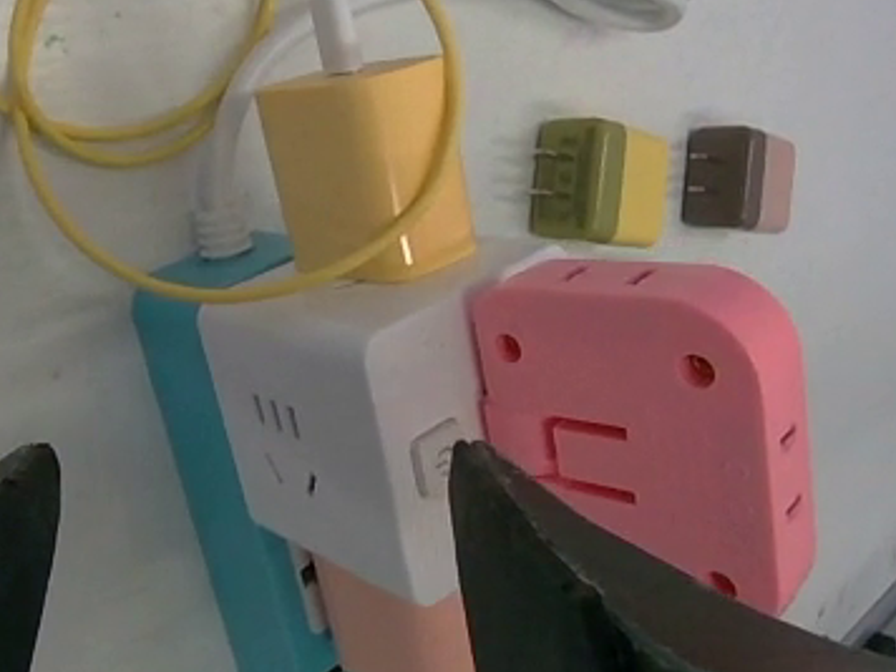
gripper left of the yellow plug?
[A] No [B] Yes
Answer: B
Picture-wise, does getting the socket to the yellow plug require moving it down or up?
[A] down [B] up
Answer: B
